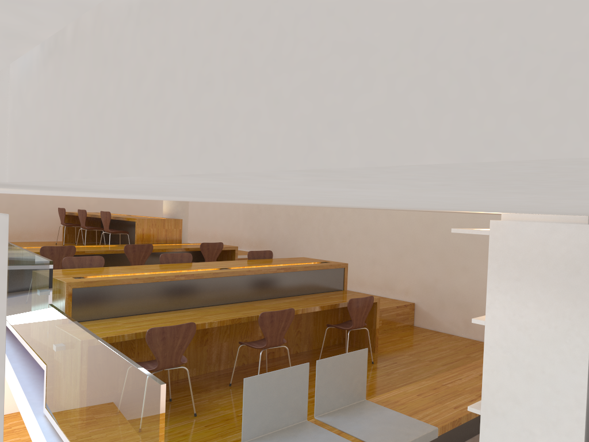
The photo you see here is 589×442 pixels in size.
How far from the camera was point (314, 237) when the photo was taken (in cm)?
838

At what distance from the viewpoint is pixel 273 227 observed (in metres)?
9.15

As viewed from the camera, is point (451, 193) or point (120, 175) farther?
point (451, 193)

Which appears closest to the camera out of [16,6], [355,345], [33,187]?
[16,6]

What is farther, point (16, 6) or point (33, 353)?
point (33, 353)

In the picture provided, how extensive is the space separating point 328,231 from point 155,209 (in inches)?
203

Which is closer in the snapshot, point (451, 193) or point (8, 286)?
point (451, 193)

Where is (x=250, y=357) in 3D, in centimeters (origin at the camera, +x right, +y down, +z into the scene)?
(-43, 134, 500)

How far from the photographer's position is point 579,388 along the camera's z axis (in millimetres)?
1620

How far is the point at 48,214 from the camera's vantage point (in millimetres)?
10129

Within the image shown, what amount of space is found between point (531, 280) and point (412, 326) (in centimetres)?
538

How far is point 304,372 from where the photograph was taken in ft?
9.37

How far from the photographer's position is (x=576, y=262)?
1.63 metres

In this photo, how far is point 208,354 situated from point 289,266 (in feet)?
4.18

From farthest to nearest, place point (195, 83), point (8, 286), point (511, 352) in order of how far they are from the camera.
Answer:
point (8, 286), point (511, 352), point (195, 83)

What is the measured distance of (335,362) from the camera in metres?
3.03

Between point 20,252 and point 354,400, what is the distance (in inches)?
128

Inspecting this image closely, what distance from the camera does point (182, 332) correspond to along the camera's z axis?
11.8ft

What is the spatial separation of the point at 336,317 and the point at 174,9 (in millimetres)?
5747

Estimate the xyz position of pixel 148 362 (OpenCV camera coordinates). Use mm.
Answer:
(-1067, 1034, 3718)

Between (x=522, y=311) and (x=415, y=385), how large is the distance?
1.99 m

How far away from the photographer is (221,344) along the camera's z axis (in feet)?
15.6

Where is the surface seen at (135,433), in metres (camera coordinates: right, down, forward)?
(-0.74, 0.99, 2.38)
